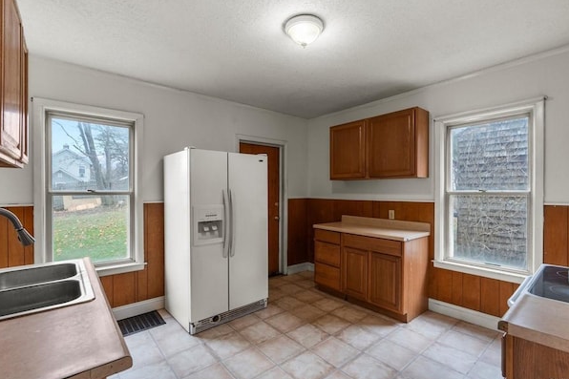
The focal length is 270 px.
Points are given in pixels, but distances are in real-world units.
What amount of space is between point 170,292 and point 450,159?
11.4 feet

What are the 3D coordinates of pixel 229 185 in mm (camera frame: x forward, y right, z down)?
(2893, -583, -39)

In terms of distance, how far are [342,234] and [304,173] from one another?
1635 mm

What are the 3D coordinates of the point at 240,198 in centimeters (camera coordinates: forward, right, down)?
(298, -49, 10)

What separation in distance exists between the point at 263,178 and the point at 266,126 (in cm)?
133

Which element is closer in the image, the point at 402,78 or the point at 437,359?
the point at 437,359

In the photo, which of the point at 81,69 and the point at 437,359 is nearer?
the point at 437,359

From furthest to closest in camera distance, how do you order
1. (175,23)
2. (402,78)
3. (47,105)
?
(402,78) > (47,105) > (175,23)

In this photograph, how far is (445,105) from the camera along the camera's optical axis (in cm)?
307

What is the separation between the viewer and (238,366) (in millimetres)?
2140

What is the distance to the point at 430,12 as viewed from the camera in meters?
1.91

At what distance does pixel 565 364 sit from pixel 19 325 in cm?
204

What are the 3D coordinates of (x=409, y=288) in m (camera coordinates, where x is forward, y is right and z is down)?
(2.84, 1.29, 1.03)

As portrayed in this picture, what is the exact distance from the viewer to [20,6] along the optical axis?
1788 millimetres

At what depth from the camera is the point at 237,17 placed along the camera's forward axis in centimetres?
194

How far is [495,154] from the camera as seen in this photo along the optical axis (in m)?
2.78

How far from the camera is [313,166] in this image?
15.3ft

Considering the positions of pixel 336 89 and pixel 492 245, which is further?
pixel 336 89

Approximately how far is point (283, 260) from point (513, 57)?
367cm

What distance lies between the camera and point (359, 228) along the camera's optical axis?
3431 mm

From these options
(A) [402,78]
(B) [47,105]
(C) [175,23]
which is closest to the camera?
(C) [175,23]

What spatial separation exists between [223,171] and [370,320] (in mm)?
2207

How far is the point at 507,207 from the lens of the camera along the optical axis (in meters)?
2.72
